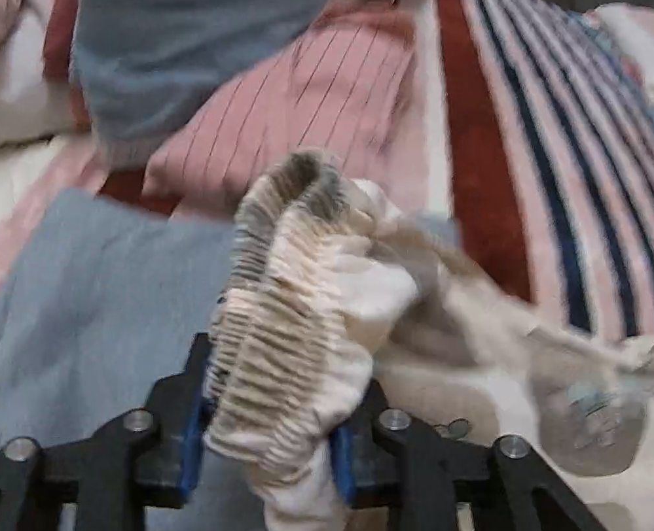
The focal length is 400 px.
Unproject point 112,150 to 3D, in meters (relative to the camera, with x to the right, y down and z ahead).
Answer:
(-0.173, -0.094, 0.285)

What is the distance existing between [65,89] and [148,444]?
35.9cm

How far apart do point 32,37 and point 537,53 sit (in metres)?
0.829

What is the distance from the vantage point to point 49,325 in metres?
0.170

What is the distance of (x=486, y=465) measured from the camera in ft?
0.227

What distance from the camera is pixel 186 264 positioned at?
213 mm

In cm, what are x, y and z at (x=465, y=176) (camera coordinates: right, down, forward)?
(13.1, -8.1, 35.5)

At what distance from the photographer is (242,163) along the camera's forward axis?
0.255 metres

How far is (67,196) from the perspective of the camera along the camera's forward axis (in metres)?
0.221

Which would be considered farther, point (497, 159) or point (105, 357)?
point (497, 159)

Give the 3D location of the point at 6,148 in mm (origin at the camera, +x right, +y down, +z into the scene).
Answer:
(-324, -118, 301)

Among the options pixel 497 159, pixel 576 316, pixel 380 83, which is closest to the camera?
pixel 576 316

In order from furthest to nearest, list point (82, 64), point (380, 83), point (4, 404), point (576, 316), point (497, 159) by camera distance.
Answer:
point (497, 159), point (380, 83), point (576, 316), point (82, 64), point (4, 404)

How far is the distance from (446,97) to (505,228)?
0.214 metres

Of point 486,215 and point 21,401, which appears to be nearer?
point 21,401

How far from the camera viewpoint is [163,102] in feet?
0.911

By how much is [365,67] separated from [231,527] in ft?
1.099

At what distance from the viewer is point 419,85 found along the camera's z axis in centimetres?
45.6

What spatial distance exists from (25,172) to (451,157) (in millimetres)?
407

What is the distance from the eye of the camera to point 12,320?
162mm

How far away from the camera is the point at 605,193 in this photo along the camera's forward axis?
386mm

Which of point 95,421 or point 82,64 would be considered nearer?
point 95,421
